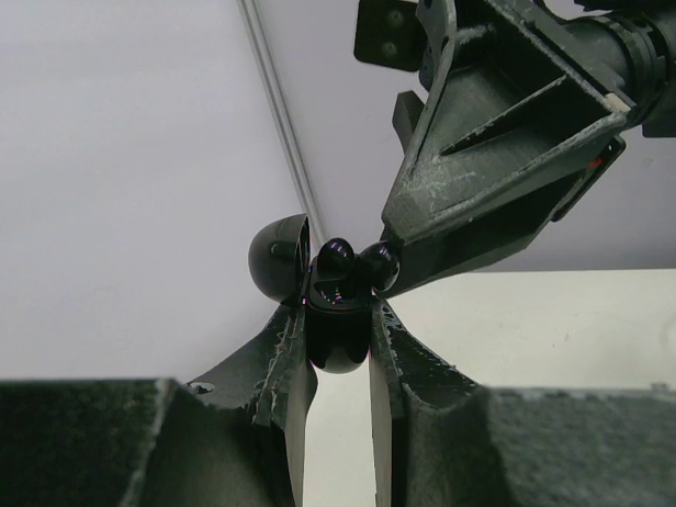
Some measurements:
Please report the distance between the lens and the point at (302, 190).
roughly 0.995 meters

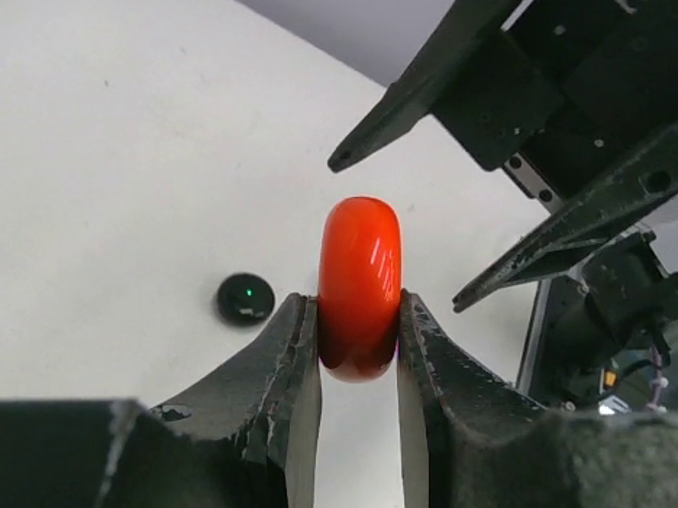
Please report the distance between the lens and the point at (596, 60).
roughly 0.208 meters

